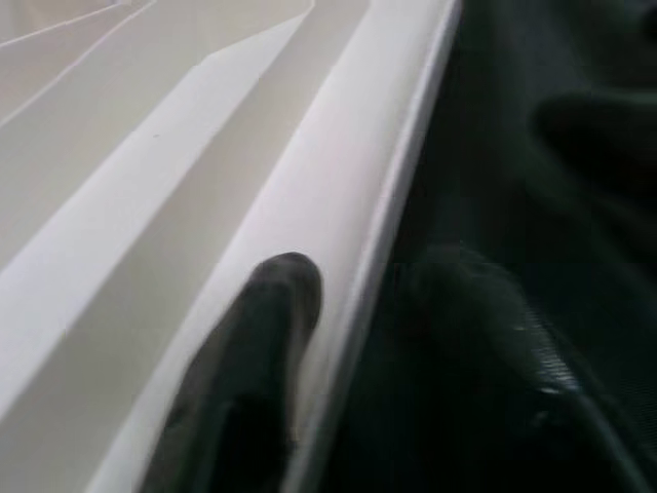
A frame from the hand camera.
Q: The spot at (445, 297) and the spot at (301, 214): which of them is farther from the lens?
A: The spot at (301, 214).
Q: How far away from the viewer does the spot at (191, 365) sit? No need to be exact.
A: 67 mm.
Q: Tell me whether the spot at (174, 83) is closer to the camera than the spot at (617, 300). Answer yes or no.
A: No.
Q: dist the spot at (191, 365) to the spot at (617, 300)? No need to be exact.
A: 89 mm.
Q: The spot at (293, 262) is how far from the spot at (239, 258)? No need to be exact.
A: 62 mm.
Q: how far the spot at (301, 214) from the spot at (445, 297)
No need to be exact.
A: 72 mm.
